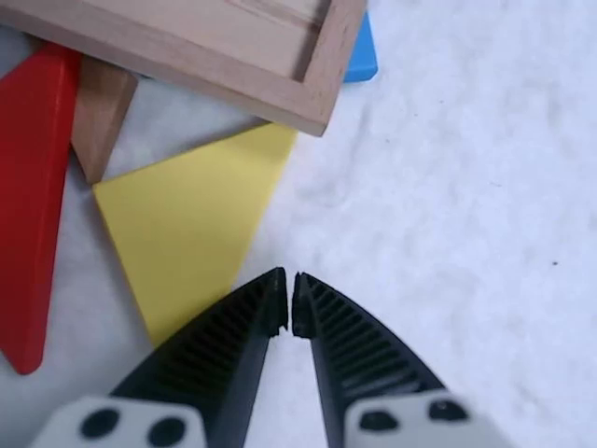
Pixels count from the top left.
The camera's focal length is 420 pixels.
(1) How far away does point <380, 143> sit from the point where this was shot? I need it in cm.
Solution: Around 14cm.
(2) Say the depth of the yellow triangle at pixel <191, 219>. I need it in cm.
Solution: Around 12cm.
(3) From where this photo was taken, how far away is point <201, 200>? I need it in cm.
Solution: Around 13cm.
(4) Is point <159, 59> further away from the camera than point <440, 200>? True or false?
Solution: False.
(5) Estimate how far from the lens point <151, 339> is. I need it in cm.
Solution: Around 12cm.
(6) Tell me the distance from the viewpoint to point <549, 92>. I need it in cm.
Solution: Around 15cm.
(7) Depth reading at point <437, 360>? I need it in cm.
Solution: Around 14cm.
